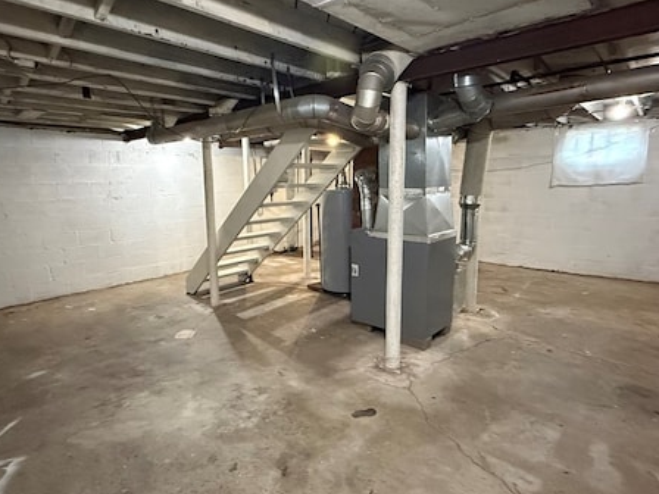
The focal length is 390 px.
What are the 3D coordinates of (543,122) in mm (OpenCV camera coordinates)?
(2662, -1580, 5291)

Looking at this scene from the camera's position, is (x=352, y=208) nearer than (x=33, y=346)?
No

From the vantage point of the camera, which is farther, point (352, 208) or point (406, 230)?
point (352, 208)

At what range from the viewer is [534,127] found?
18.3 feet

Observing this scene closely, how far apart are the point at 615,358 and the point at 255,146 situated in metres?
5.17

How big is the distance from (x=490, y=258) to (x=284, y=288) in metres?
3.40

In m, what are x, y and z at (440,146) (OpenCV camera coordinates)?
(0.85, -0.80, 3.21)

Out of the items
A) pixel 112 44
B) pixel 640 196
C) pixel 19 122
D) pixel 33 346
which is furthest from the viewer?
pixel 640 196

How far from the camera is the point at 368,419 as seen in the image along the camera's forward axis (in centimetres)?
213

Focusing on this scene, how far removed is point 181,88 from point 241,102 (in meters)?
0.60

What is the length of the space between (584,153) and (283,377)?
502 centimetres

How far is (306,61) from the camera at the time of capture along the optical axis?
2804mm

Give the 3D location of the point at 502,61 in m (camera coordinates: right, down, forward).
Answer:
(0.85, -0.94, 2.08)

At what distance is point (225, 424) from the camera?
204cm

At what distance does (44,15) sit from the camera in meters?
1.71

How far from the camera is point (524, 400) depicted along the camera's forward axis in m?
2.40

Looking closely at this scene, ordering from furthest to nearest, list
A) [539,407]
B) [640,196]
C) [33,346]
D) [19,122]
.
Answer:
[640,196]
[19,122]
[33,346]
[539,407]

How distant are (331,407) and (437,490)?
2.31 feet

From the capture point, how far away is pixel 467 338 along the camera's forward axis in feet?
10.7

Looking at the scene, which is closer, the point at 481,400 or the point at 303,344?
the point at 481,400

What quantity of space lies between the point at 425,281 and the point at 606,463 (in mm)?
1373

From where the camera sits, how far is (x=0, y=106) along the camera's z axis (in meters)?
3.06

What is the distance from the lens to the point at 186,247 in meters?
5.48
